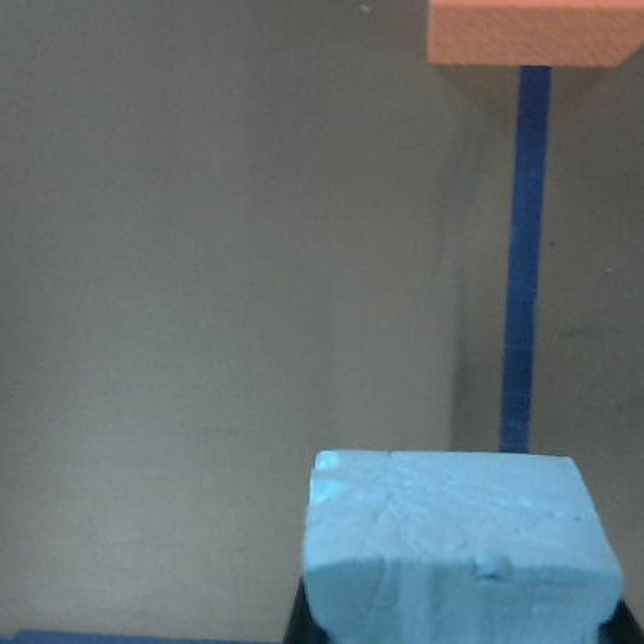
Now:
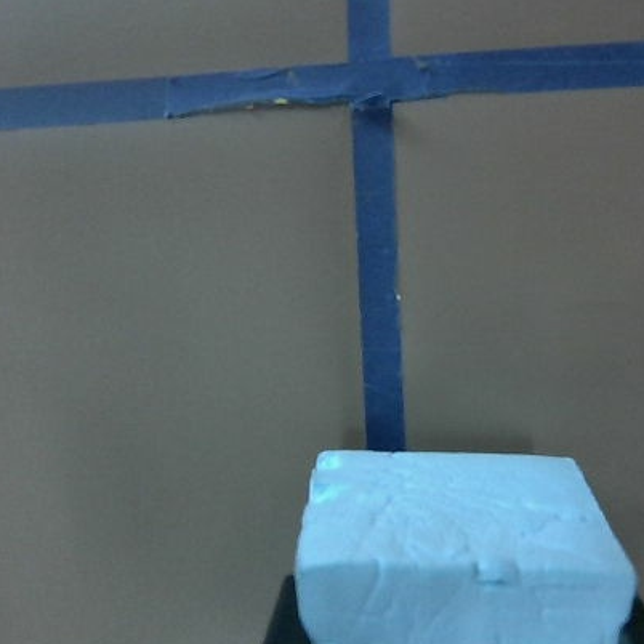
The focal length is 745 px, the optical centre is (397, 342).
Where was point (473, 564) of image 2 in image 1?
moved
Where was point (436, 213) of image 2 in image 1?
out of view
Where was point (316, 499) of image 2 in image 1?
moved
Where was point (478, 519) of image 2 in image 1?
moved
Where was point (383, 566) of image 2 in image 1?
moved
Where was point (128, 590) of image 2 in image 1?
out of view
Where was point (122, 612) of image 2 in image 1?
out of view
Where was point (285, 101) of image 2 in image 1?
out of view
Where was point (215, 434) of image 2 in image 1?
out of view
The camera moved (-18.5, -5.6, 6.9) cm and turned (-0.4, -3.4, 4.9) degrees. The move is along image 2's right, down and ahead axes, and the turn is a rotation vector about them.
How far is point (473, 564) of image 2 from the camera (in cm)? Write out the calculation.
Same point in image 1: it moved, so can't triangulate
Depth by eye ~ 12.9 cm
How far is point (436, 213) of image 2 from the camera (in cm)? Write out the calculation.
Same point in image 1: out of view, so can't triangulate
Depth by eye ~ 18.0 cm
